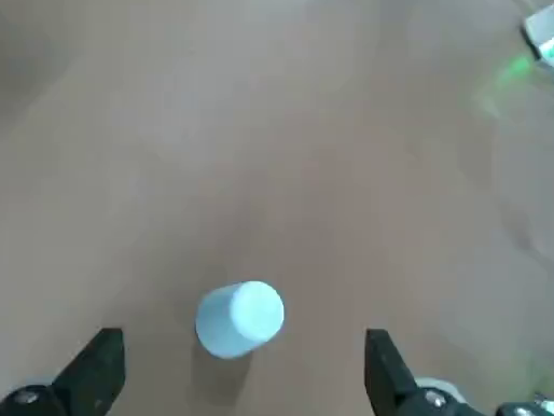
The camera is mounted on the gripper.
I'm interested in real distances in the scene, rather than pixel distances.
est. distance point (531, 202) to point (57, 246) ... 834 mm
pixel of the small pale-blue tapered plastic cup ... (239, 317)
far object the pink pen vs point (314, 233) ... Not in the image
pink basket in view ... No
